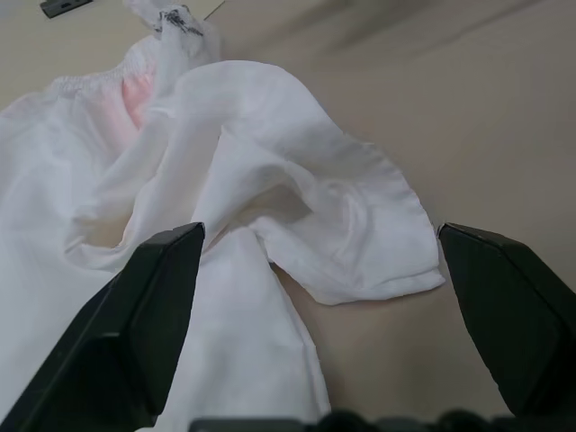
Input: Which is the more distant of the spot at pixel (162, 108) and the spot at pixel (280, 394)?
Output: the spot at pixel (162, 108)
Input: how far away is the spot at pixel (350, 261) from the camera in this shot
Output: 164 millimetres
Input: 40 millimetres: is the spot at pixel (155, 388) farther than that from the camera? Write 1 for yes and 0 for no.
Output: 1
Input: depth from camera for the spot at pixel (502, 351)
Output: 75 millimetres
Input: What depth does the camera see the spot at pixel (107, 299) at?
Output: 64 millimetres
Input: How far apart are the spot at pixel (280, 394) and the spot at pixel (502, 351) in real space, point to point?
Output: 88 millimetres
